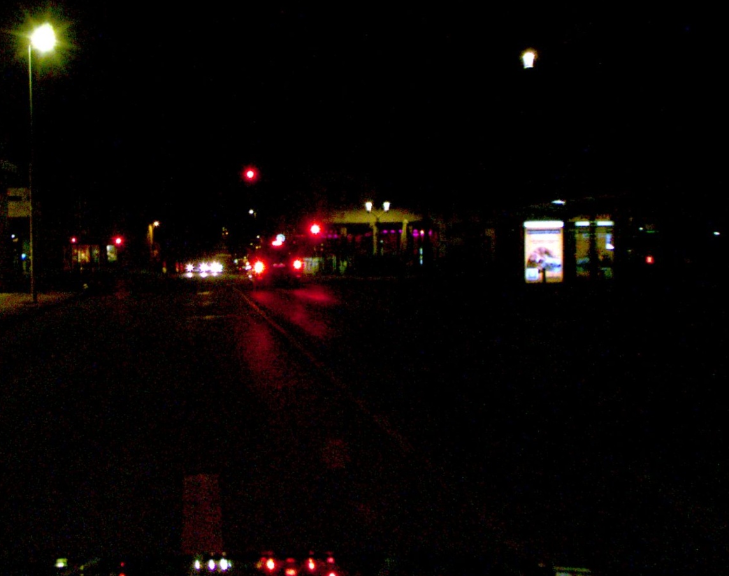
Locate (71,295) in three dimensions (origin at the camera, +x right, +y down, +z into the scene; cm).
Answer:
(-1089, 35, 1964)

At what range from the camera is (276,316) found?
14.4 m

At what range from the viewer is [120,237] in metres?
46.5

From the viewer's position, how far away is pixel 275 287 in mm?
24830

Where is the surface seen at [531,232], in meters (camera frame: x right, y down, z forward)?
(4.65, -1.71, 19.78)

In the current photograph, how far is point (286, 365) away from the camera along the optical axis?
8387mm

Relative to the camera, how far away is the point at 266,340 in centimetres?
1074

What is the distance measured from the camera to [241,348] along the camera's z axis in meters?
9.73

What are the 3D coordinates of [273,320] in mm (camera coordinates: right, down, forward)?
(-2248, 775, 13582)

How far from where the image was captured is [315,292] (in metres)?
22.0

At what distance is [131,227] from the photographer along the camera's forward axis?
50.1 metres

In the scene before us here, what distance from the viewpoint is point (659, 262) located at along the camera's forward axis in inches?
661

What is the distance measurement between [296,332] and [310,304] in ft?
18.9
